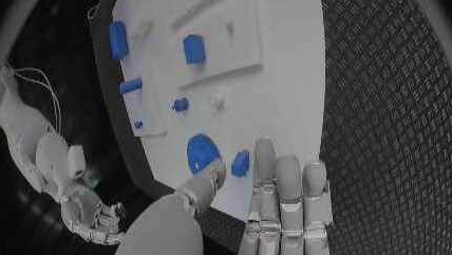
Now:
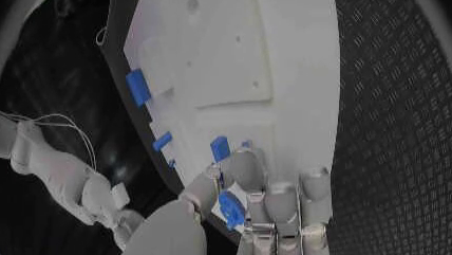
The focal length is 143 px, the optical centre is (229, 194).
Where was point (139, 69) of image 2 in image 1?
[122, 21]
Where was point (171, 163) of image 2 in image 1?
[136, 126]
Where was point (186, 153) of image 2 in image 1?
[154, 102]
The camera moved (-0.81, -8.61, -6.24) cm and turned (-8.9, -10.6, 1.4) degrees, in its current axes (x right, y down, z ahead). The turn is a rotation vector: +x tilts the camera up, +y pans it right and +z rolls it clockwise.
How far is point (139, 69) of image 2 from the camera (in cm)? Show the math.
In image 1: (122, 21)
Lens distortion: too large to triangulate
Estimated depth ~ 20.9 cm
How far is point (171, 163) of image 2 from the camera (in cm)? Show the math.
In image 1: (136, 126)
Lens distortion: too large to triangulate
Estimated depth ~ 31.1 cm
